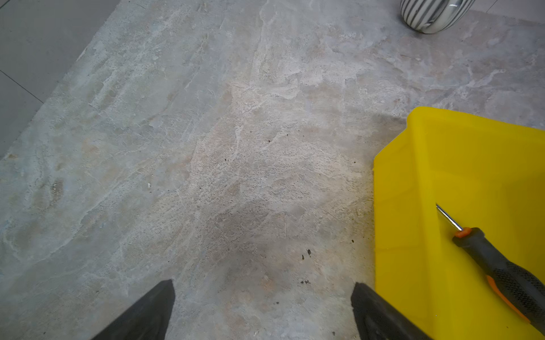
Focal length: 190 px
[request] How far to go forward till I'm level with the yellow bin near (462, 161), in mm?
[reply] Around 123 millimeters.
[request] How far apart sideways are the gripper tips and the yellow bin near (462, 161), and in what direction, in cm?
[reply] 20.7 centimeters right.
